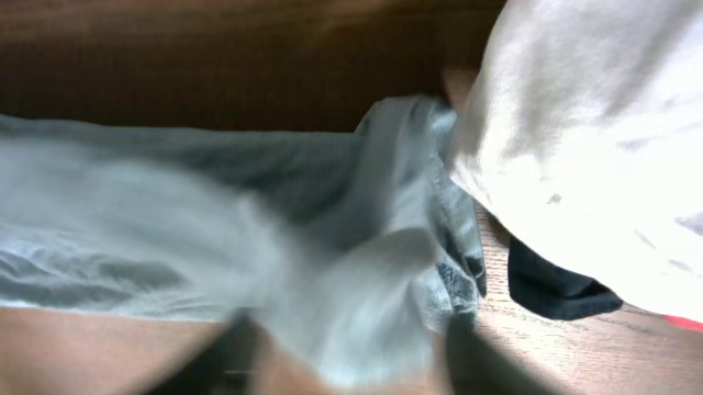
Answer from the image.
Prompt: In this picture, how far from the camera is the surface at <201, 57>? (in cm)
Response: ~15.9 cm

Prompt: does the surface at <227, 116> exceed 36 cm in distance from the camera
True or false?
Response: False

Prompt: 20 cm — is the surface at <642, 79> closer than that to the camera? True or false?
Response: True

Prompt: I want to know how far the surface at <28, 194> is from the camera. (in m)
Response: ~0.194 m

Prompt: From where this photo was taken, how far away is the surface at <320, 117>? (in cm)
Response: ~16.5 cm

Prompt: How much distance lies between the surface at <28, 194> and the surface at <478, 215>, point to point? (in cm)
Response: ~24.1 cm

